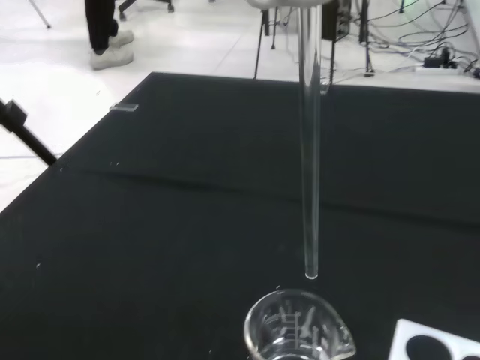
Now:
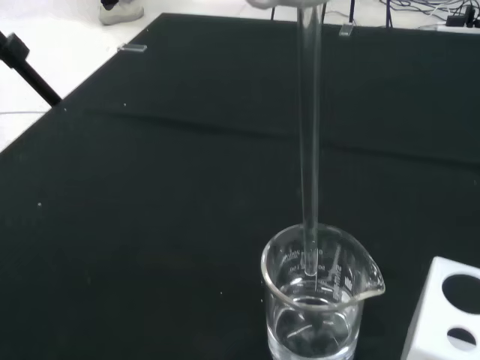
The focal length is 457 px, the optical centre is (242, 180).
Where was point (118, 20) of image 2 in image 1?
[109, 65]
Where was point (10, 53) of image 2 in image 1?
[8, 120]
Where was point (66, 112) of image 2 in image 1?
[61, 174]
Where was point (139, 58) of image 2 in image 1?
[131, 117]
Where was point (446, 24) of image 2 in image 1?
[424, 65]
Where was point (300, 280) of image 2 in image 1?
[282, 339]
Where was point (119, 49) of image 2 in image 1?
[111, 108]
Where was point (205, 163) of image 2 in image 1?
[193, 222]
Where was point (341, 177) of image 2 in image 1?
[320, 233]
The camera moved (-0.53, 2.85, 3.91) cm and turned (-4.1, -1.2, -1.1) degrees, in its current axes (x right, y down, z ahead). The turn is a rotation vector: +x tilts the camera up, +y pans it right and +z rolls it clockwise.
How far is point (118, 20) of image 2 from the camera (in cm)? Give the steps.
Match in image 1: (109, 65)
Lens distortion: small
Corrected for the turn = (109, 65) rotated by (4.1, 1.2, 1.1) degrees = (119, 28)
Parallax in y = 28 - 20 = 8 px, too small to triangulate
Depth ≈ 264.8 cm
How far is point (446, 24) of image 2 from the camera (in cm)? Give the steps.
Match in image 1: (424, 65)
Lens distortion: small
Corrected for the turn = (424, 65) rotated by (4.1, 1.2, 1.1) degrees = (442, 32)
Parallax in y = 32 - 24 = 8 px, too small to triangulate
Depth ≈ 242.8 cm
